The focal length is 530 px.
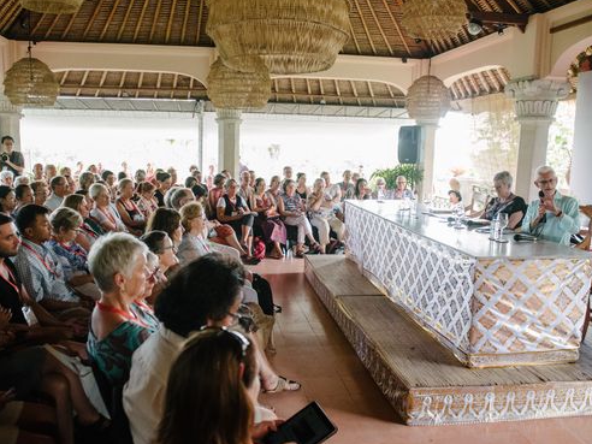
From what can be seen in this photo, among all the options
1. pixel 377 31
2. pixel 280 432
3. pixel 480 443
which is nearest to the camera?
pixel 280 432

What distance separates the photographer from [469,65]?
10341 mm

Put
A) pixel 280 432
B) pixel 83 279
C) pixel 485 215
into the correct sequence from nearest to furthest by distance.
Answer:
pixel 280 432 → pixel 83 279 → pixel 485 215

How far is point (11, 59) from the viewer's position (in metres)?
10.4

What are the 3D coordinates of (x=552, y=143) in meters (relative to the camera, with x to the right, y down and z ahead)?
(7.31, -2.23, 15.20)

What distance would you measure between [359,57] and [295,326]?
7799 millimetres

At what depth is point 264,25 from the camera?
2.49 metres

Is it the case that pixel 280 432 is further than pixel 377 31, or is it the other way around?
pixel 377 31

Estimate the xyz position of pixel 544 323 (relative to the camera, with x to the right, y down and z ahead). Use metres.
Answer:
(1.82, 0.74, 3.90)

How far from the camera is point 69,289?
4.07 meters

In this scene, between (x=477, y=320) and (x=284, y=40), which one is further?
(x=477, y=320)

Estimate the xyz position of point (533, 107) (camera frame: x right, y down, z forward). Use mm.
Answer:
(3706, -1784, 8324)

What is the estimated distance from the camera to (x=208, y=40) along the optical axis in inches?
433

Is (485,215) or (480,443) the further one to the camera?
(485,215)

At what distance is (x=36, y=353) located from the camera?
266 cm

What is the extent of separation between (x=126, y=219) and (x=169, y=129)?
10439mm

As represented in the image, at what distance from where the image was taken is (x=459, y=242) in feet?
14.1

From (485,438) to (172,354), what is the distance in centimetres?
242

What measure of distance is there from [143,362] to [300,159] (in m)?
17.3

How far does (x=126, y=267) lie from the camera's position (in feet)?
8.46

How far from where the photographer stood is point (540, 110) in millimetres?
8303

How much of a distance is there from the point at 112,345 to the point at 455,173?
52.6ft

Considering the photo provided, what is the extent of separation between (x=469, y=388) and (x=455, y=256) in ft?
3.22
